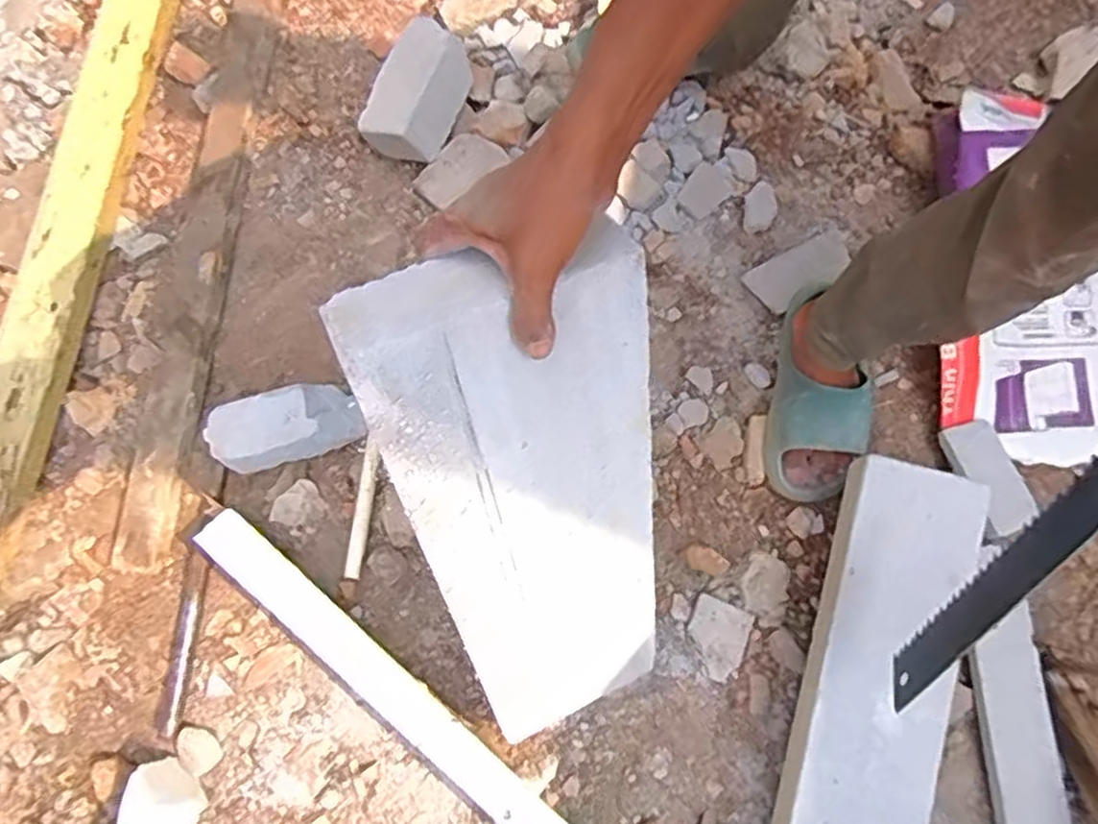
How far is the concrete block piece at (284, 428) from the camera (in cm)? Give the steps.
Endpoints: (207, 447), (359, 407)
True size ≈ 20.9 cm
Apparent size = √((359 − 207)² + (447 − 407)²) = 157 px
Focal length ≈ 710 px
Distance = focal length × true size ÷ apparent size = 710 × 20.9 ÷ 157 = 94.5 cm
